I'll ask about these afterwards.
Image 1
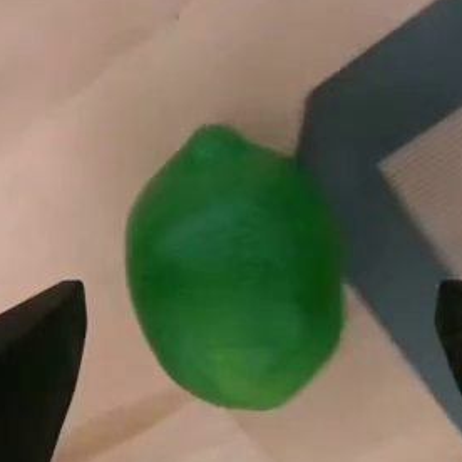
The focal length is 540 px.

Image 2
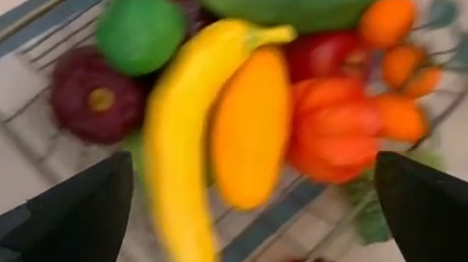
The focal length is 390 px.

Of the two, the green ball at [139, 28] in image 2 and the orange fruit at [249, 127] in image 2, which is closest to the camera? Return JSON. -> {"value": "green ball"}
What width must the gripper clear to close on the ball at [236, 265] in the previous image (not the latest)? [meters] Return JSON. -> {"value_m": 0.050}
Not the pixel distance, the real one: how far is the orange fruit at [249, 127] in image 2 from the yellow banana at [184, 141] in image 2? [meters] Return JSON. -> {"value_m": 0.042}
